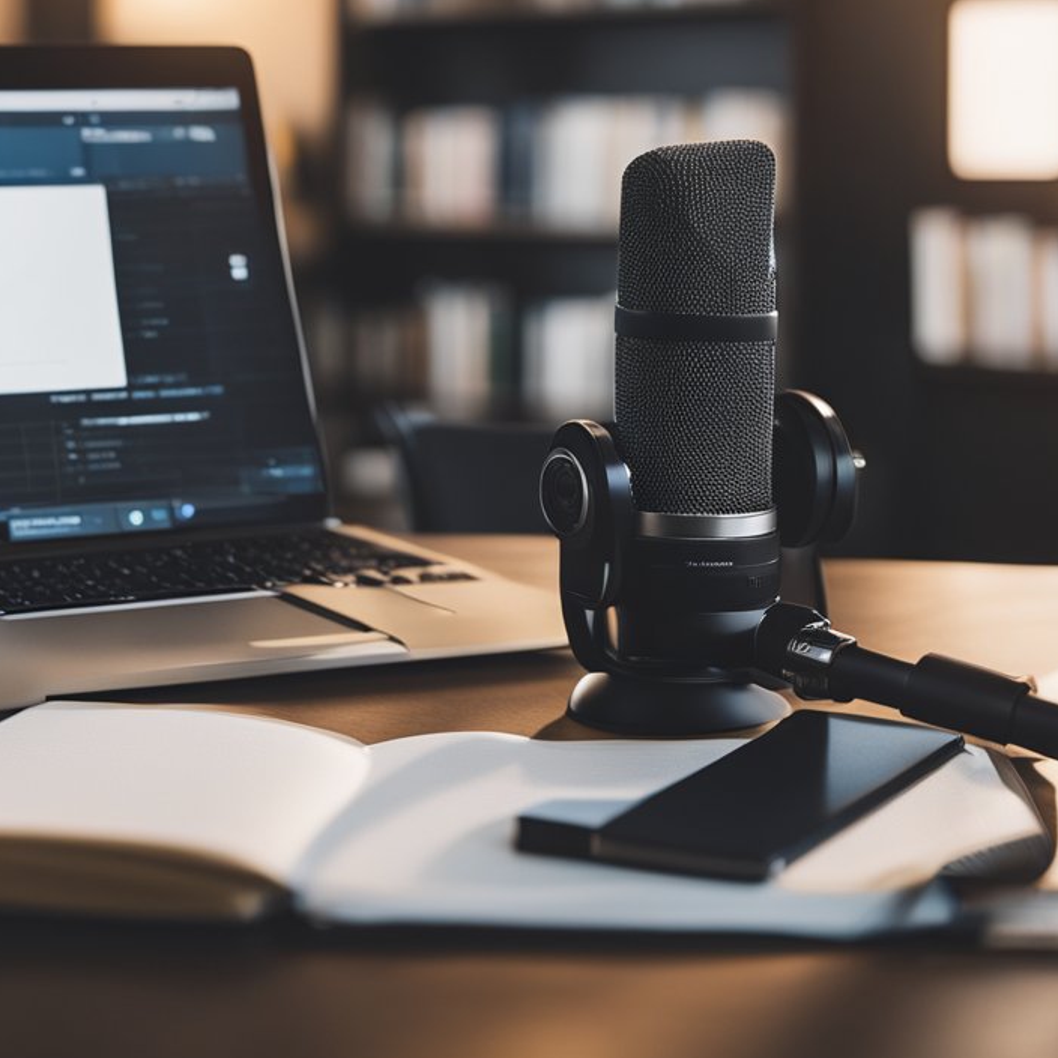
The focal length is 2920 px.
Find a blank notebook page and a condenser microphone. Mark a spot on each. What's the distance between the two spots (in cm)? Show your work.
Blank notebook page: at (122, 785), depth ~ 76.6 cm
Condenser microphone: at (677, 454), depth ~ 87.9 cm
Difference in the image plane ~ 18.7 cm
Depth difference = 87.9 - 76.6 = 11.3 cm
Total distance = sqrt(difference in the image plane**2 + depth difference**2) = sqrt(18.7**2 + 11.3**2) = 21.8 cm
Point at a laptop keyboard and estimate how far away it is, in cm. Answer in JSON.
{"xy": [83, 582], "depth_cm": 104.8}
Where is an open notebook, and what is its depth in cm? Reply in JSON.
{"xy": [355, 830], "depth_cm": 74.7}
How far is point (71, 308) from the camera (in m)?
1.123
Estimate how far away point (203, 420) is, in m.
1.135
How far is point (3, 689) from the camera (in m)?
0.903
